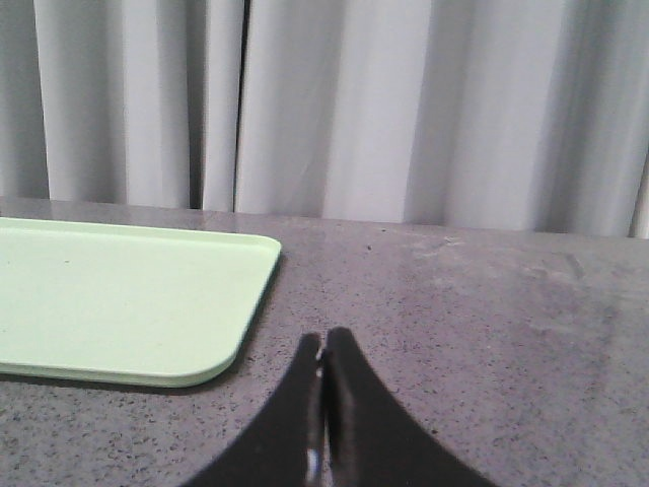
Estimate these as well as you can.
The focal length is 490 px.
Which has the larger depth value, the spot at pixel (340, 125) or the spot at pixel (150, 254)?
The spot at pixel (340, 125), I'd say.

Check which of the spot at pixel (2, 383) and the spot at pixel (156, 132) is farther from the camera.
The spot at pixel (156, 132) is more distant.

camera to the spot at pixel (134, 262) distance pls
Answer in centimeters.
Depth: 47.5 centimetres.

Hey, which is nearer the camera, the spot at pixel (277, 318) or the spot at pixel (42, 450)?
Closer: the spot at pixel (42, 450)

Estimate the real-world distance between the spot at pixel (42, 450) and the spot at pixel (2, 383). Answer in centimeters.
roughly 7.4 centimetres

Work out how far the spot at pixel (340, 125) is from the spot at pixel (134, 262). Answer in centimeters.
That's roughly 30.4 centimetres.

